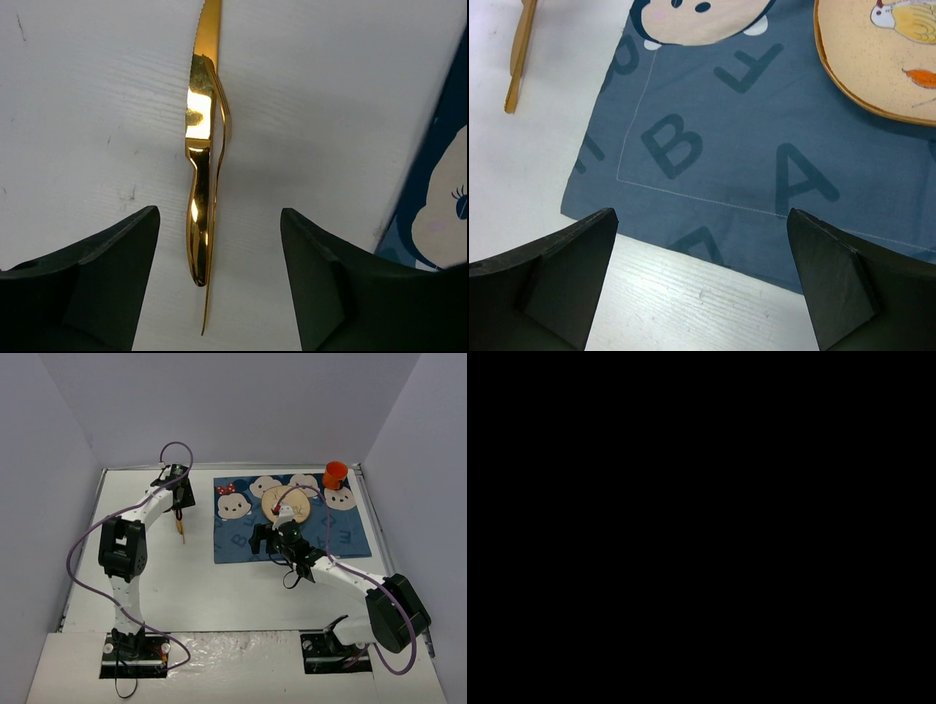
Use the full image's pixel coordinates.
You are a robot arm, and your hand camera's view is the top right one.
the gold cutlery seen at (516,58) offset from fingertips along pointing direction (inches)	9
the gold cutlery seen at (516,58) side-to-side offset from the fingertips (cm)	left 22
